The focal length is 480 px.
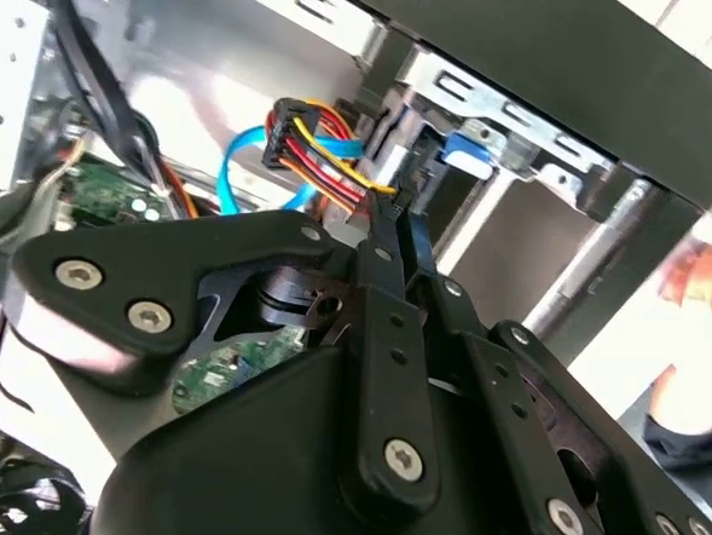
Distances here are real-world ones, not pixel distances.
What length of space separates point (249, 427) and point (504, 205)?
0.249 metres

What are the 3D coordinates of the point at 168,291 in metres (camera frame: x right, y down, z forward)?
(-0.030, 0.004, 0.077)

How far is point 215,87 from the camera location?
298mm

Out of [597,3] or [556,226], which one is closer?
[597,3]

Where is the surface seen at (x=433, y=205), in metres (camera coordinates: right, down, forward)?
(0.030, -0.024, 0.184)

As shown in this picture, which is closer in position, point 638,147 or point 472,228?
point 638,147

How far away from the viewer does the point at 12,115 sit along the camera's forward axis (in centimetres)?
14.5

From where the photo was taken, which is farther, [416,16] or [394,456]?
[416,16]

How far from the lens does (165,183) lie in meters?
0.252

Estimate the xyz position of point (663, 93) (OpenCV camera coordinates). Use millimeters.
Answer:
(97, -55, 149)

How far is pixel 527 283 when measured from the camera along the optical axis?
23.4cm

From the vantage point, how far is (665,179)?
162 millimetres

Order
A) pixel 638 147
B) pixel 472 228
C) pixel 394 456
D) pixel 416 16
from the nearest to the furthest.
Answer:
pixel 394 456
pixel 416 16
pixel 638 147
pixel 472 228

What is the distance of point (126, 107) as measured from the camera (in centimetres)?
19.1

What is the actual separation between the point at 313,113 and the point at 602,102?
0.309 feet

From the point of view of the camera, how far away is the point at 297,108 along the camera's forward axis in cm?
16.3

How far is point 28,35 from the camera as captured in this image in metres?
0.136

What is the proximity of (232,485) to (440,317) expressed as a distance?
67mm

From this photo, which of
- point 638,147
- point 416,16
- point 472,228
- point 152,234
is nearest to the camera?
point 152,234

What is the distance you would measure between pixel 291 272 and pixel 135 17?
0.191 m

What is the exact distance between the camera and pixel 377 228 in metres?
0.140

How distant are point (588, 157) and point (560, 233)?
6.8 cm
